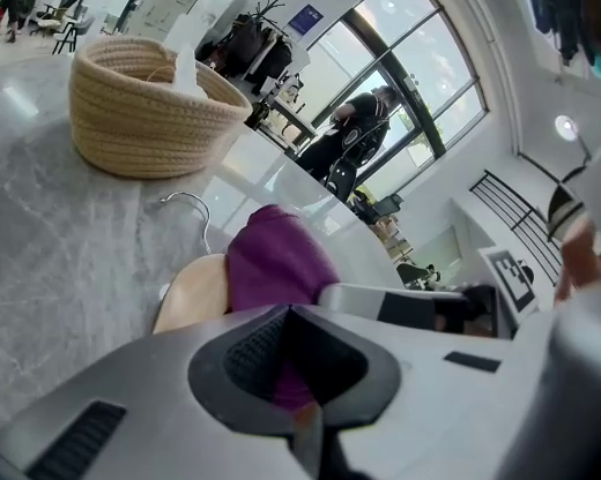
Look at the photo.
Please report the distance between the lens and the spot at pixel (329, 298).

About 0.133 m.

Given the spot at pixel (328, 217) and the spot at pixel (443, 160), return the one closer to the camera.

The spot at pixel (328, 217).

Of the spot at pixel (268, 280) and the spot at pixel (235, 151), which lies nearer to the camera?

The spot at pixel (268, 280).

